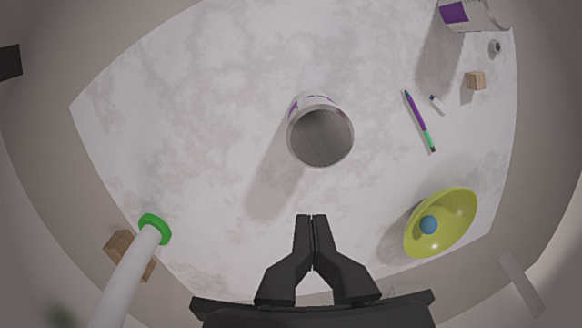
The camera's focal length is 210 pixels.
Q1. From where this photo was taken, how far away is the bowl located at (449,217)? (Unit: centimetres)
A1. 38.9

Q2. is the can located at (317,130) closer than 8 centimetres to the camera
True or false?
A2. false

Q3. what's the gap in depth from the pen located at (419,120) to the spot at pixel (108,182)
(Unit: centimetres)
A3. 7.7

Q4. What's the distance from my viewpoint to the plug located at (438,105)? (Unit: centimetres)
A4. 28.4

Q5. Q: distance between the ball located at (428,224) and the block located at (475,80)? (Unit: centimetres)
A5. 28.9

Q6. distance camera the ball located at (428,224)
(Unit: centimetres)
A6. 35.7

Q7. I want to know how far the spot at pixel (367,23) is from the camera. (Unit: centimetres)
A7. 24.2

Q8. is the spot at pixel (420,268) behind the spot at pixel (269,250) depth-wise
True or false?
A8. true

